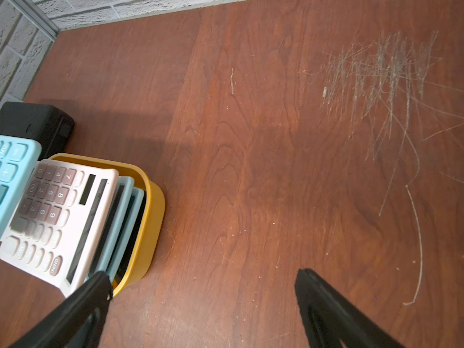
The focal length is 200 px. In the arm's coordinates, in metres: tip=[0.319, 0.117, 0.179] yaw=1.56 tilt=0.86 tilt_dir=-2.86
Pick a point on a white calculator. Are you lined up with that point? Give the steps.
White calculator: at (52, 232)
Where the gripper would land if it went straight down: (247, 260)
Error right in the picture ≈ -0.198 m
Error up in the picture ≈ 0.027 m
Picture right, in the arm's axes = (cos(yaw), sin(yaw)) = (cos(1.56), sin(1.56)) = (0.011, 1.000)
Picture up, in the arm's axes = (-sin(yaw), cos(yaw)) = (-1.000, 0.011)
Move = error right × picture right + error up × picture up = -0.198 × (0.011, 1.000) + 0.027 × (-1.000, 0.011) = (-0.029, -0.198) m
New position = tip + move = (0.319, 0.117) + (-0.029, -0.198) = (0.290, -0.081) m
Distance to move = √((-0.029)² + (-0.198)²) = 0.200 m
Lined up (within 0.02 m)? 0.200 ≥ 0.02, so no
